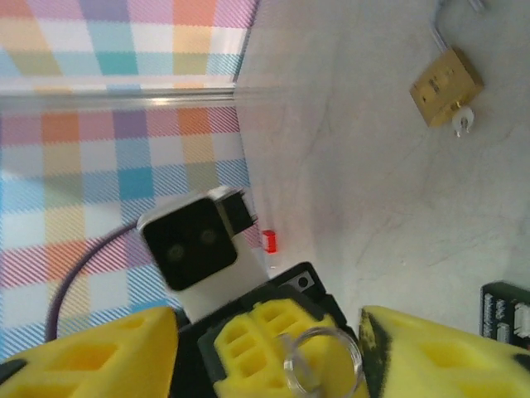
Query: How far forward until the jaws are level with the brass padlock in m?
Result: 0.189 metres
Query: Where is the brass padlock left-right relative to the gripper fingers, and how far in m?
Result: 0.137 metres right
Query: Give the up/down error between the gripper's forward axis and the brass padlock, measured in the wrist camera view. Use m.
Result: 0.042 metres up
